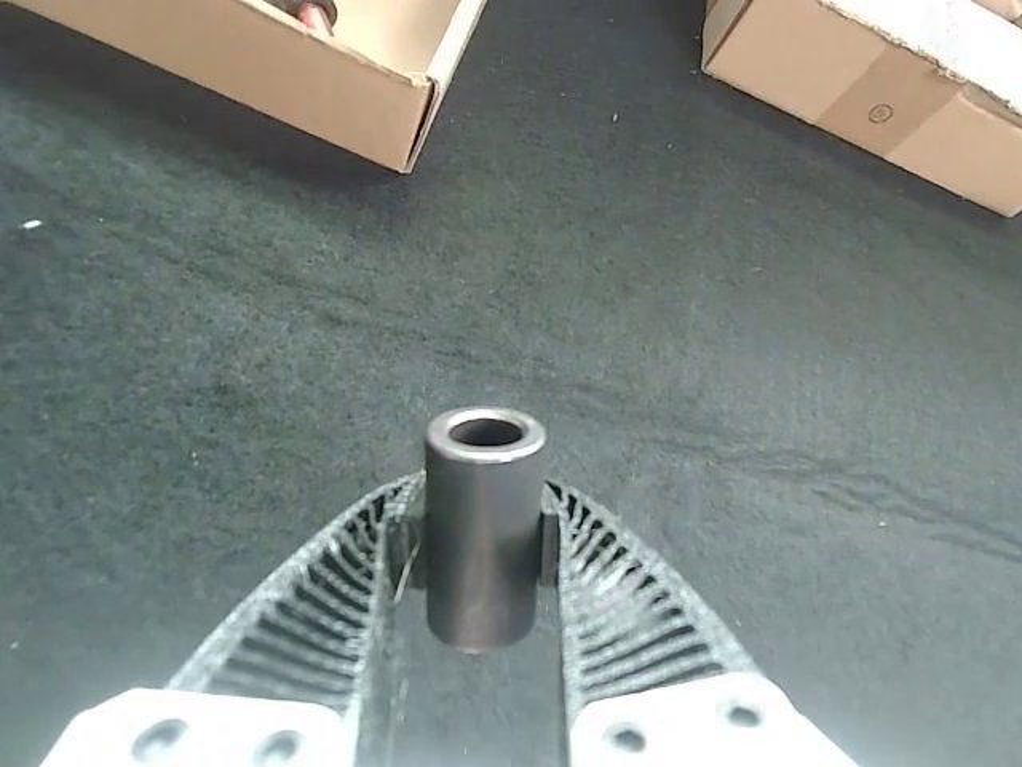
Measure longest side of the dark steel sleeve at column 483, row 481.
Options: 4.2 centimeters | 2.9 centimeters
-> 4.2 centimeters
Not the length, the width: how wide is the dark steel sleeve at column 483, row 481 (cm)?
-> 1.9 centimeters
Can you tell how far the dark steel sleeve at column 483, row 481 is from the camera?
Options: 46.9 centimeters | 5.4 centimeters | 22.8 centimeters | 11.1 centimeters
-> 11.1 centimeters
